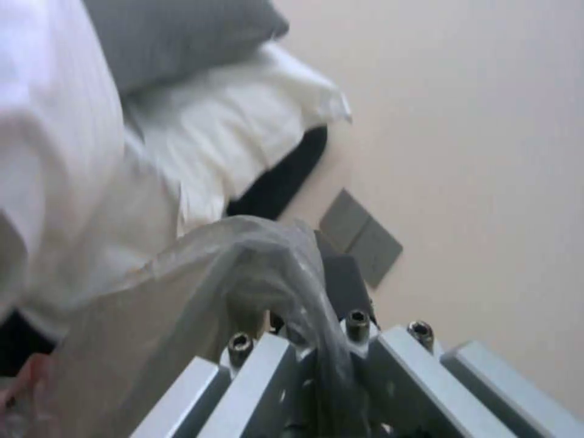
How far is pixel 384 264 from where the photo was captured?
2.031ft

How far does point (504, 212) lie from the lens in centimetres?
55.9

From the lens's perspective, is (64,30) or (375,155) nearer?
(64,30)

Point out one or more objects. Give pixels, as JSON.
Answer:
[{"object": "bag", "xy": [244, 261]}]

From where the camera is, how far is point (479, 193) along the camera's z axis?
1.919 feet

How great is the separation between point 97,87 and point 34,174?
12.3 cm

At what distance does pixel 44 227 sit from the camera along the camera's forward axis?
260 millimetres

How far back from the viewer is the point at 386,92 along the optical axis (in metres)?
0.725

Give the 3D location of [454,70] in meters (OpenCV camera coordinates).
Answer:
(0.367, -0.258, 0.672)

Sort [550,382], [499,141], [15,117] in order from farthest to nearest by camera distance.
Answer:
[499,141] → [550,382] → [15,117]

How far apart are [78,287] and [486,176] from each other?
0.735 m

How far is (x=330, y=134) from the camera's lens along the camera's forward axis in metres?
0.759

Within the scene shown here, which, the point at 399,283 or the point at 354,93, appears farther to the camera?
the point at 354,93

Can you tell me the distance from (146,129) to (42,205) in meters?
0.341

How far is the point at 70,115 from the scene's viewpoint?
9.94 inches

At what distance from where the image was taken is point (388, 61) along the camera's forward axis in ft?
2.447

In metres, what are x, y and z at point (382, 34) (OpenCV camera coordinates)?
(0.235, -0.366, 0.773)

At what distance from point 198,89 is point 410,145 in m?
0.466
